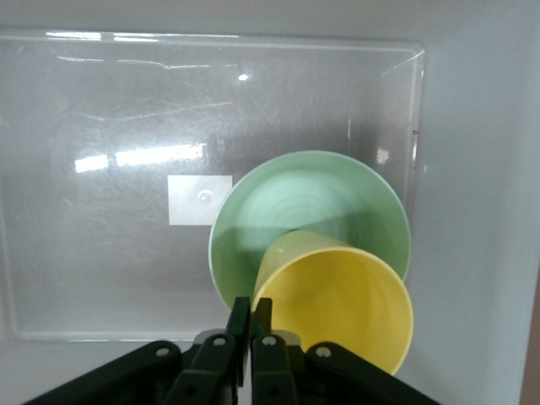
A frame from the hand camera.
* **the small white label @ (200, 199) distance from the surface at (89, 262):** 9.4 centimetres
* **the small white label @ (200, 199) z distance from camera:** 23.1 centimetres
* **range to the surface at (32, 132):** 21.8 centimetres
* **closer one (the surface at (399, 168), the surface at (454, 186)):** the surface at (454, 186)
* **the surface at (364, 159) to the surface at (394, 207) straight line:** 4.8 centimetres
